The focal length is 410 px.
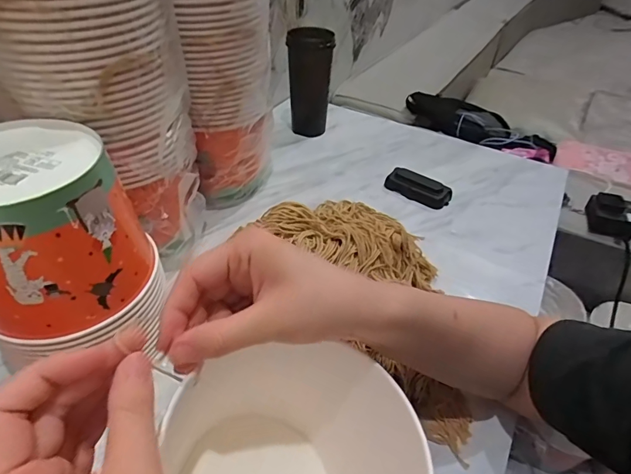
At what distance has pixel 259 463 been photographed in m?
0.343

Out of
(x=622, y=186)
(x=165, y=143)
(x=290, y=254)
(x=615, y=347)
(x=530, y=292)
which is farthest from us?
(x=622, y=186)

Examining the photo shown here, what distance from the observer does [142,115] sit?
39.9 centimetres

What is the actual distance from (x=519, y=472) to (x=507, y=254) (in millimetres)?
622

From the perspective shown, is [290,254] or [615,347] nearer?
[290,254]

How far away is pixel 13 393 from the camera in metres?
0.170

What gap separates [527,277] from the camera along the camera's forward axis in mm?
548

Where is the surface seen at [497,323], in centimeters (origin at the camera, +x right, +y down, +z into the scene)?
(15.5, 7.4, 35.0)

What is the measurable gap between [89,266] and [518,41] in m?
1.815

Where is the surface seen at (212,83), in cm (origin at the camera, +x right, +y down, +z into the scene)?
(-12.8, -19.1, 51.3)

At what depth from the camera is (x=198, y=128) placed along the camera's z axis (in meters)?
0.539

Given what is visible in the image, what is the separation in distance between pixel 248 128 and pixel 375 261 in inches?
10.51

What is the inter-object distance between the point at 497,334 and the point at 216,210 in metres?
0.437

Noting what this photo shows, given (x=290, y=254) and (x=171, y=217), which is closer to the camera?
(x=290, y=254)

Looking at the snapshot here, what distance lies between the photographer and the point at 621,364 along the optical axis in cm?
29.1

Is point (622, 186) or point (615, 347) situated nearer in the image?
point (615, 347)

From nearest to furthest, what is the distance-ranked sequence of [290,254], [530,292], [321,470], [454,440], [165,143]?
[290,254] < [321,470] < [454,440] < [165,143] < [530,292]

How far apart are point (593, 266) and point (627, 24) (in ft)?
6.627

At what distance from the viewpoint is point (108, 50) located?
1.194 ft

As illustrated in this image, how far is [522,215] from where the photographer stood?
641mm

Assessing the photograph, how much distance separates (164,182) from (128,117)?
0.076 meters

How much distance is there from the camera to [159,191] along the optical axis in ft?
1.471

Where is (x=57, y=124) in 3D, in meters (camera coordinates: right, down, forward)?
(-0.230, -0.101, 0.368)
